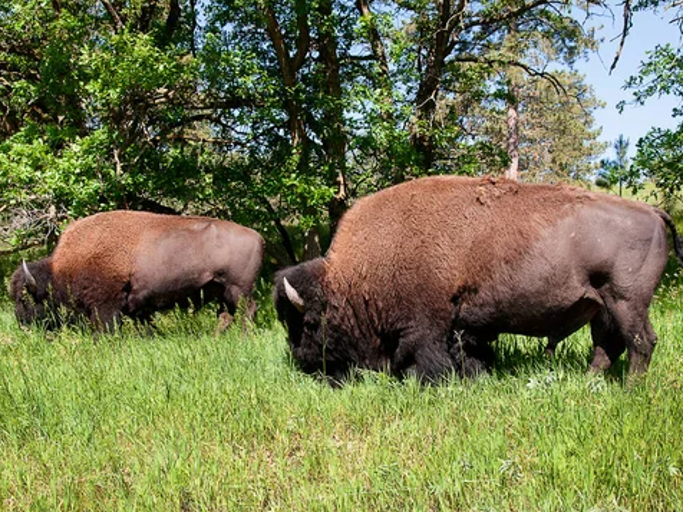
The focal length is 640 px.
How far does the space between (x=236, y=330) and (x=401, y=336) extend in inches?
116

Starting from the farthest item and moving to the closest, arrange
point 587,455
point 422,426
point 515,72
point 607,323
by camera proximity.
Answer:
point 515,72, point 607,323, point 422,426, point 587,455

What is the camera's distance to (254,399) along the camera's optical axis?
5.01m

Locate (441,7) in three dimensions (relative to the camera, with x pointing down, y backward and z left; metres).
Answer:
(-4.01, -10.48, -1.61)

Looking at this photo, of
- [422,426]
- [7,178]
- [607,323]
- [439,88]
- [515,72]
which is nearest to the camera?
[422,426]

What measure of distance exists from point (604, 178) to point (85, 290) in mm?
7212

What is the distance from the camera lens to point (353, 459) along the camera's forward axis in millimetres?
3908

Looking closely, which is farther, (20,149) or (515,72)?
(515,72)

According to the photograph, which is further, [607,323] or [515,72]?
[515,72]

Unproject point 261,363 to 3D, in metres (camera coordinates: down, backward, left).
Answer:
(1.04, -6.23, 0.77)

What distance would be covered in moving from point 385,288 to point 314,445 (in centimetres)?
201

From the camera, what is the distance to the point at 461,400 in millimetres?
4756

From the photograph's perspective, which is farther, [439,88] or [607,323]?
[439,88]

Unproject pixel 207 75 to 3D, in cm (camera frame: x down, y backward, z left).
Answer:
(-276, -989, 205)

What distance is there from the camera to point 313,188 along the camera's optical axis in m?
9.70

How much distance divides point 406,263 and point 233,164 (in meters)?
6.42

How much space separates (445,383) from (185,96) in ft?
25.4

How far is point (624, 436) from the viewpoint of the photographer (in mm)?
3652

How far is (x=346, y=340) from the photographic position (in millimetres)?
6048

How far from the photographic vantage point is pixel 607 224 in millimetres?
5023

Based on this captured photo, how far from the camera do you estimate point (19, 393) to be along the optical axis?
5.04 m

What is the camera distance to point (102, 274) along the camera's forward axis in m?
8.42

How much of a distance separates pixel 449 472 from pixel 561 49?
18.5m
